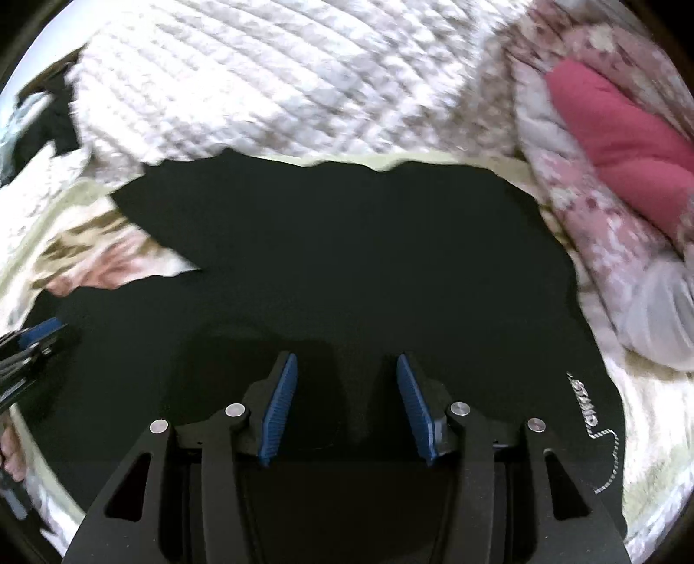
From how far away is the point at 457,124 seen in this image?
321 mm

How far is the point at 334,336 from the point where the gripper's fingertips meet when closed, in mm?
24

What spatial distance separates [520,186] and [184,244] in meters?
0.392

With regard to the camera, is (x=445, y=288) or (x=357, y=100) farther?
(x=357, y=100)

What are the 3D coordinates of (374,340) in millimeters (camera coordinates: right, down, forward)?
(17, 27, 146)

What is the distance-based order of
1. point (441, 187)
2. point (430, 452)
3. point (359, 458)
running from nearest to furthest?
1. point (430, 452)
2. point (359, 458)
3. point (441, 187)

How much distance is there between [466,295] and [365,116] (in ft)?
1.026

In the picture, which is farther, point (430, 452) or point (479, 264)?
point (479, 264)

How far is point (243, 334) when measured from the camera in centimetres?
15.2

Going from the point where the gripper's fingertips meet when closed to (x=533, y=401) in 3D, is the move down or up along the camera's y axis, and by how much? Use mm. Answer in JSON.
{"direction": "down", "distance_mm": 25}

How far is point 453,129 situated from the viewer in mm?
329

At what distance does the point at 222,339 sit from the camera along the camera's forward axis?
15.0cm

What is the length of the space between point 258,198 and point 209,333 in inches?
5.71

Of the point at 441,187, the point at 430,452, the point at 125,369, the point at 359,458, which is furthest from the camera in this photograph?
the point at 441,187

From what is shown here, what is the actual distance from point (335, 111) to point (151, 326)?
1.163 ft

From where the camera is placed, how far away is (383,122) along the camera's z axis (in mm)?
332

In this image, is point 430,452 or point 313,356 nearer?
point 430,452

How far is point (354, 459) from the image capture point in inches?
4.27

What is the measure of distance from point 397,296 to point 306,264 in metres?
0.065

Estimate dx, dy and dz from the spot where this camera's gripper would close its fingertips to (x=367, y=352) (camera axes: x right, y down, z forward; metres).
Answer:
(0.011, -0.003, 0.013)

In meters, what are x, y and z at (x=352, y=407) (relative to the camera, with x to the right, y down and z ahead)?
(0.004, 0.058, 0.125)

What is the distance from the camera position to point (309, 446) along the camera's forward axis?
0.114m

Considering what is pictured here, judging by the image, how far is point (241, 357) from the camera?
143mm

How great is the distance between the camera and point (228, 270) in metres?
0.184

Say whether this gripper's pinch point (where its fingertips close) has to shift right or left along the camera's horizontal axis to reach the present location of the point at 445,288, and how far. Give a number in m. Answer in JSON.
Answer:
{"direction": "right", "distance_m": 0.063}

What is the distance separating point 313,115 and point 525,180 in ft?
1.029

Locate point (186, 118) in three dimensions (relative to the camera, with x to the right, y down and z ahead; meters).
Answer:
(-0.266, -0.290, 0.321)
